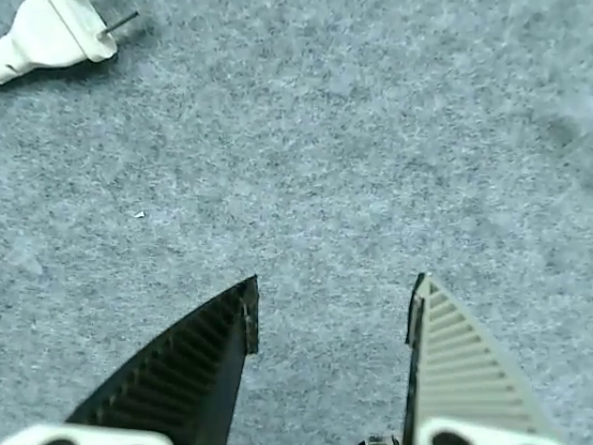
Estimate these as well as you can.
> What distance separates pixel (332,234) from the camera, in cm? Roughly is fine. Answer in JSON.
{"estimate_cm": 17}
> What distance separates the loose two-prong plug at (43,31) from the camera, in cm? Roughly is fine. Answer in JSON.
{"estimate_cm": 13}
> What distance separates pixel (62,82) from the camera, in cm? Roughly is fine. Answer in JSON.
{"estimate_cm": 14}
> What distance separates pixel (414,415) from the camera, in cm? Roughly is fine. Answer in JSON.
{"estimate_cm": 8}
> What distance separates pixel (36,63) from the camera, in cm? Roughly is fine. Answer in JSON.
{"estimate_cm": 13}
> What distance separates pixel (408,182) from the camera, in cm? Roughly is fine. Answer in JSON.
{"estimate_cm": 16}
